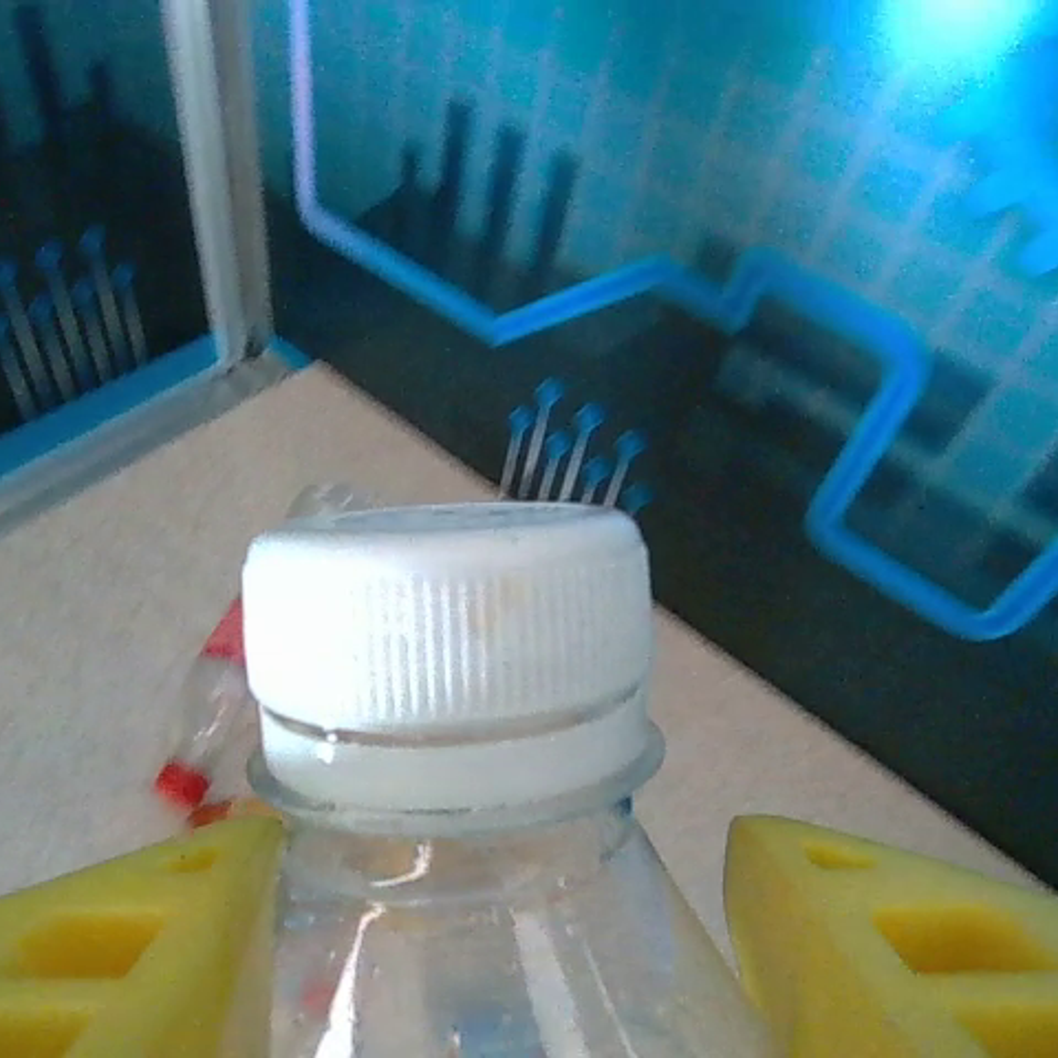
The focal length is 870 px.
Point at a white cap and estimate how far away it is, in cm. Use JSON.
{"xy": [446, 655], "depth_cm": 7.2}
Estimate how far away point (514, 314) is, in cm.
61.7
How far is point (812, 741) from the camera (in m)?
0.61
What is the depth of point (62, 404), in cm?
74.8
